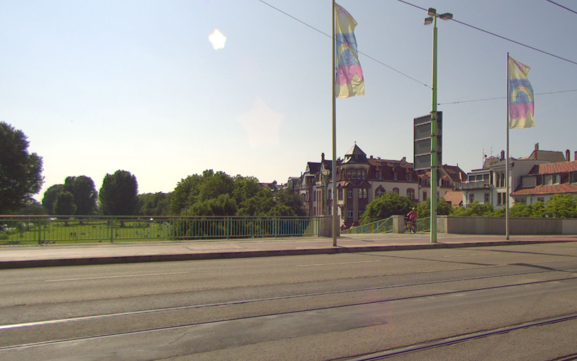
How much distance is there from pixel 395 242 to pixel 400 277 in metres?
9.68

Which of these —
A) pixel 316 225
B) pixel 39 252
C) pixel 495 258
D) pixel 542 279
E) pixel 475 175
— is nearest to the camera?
pixel 542 279

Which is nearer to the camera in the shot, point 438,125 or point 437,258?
point 437,258

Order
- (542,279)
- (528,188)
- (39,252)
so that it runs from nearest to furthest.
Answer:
(542,279) < (39,252) < (528,188)

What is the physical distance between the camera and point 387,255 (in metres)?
13.5

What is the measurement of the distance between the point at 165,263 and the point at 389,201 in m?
56.6

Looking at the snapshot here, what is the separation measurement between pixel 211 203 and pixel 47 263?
30.0 m

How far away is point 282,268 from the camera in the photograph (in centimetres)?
1046

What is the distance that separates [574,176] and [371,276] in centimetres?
5548

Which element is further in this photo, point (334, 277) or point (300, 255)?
point (300, 255)

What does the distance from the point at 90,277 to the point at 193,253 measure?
16.3ft

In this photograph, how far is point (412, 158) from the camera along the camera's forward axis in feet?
68.9

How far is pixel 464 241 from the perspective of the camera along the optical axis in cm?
1941

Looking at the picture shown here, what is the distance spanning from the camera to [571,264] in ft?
33.8

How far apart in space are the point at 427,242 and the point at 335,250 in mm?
5301

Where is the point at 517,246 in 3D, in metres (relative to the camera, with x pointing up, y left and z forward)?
(-2.73, -9.93, 16.88)

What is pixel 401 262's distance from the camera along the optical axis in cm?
1175

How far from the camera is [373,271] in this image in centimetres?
953

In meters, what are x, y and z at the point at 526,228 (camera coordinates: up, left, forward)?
(-3.27, -17.19, 28.03)

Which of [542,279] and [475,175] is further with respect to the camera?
[475,175]

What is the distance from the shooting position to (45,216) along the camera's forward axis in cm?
1707

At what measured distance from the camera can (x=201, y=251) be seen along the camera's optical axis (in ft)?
46.3

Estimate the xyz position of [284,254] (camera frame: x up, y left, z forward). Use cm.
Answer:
(-249, 11, 1452)
